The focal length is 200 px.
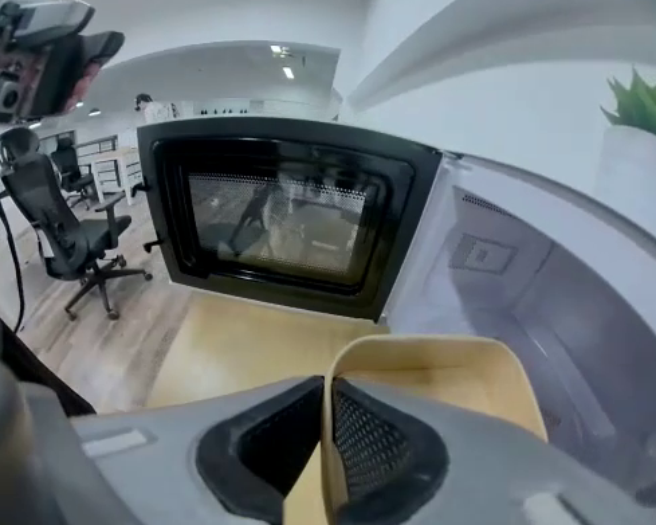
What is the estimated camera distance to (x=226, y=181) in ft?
0.749

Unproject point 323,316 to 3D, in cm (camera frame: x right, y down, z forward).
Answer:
(-0.7, 8.5, 31.5)

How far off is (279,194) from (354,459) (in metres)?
0.249

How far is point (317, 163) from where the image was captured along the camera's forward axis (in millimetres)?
203

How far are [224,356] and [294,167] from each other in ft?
0.837

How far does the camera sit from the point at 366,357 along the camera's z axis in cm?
11.9

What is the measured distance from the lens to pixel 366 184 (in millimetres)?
210

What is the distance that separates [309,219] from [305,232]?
2.0 centimetres

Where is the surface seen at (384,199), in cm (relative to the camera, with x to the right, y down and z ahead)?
(6.1, -7.0, 21.6)

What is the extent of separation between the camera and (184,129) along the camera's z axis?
18.5 centimetres

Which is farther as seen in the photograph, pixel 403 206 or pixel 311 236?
pixel 311 236

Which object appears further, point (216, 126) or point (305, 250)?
point (305, 250)

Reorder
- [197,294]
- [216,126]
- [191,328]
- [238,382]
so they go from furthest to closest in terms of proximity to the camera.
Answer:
1. [197,294]
2. [191,328]
3. [238,382]
4. [216,126]

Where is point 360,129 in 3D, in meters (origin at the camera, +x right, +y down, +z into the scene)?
(0.029, -0.126, 0.175)

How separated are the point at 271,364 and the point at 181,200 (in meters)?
0.254

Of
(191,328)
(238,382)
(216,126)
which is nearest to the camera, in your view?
(216,126)

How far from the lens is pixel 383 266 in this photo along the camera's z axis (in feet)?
0.859

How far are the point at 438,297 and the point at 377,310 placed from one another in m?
0.096

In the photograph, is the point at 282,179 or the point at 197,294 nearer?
the point at 282,179

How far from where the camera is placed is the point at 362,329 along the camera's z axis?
302 mm

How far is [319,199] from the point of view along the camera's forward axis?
0.232m

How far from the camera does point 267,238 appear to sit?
0.274 meters
